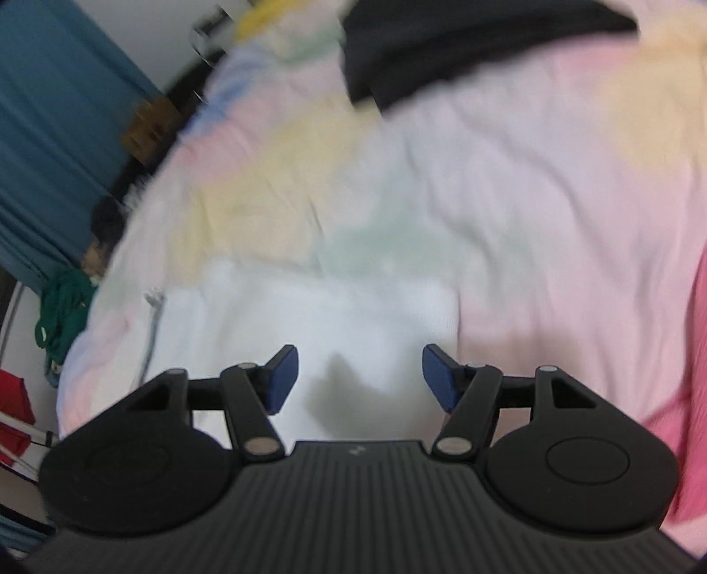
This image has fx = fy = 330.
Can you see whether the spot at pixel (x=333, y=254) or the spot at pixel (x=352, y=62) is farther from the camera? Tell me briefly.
The spot at pixel (x=352, y=62), I'd say.

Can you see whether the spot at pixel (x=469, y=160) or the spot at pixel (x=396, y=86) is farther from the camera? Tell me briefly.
The spot at pixel (x=396, y=86), I'd say.

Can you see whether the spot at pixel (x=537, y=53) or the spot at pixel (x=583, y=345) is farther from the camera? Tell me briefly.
The spot at pixel (x=537, y=53), I'd say.

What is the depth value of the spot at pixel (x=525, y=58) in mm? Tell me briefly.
286 mm.

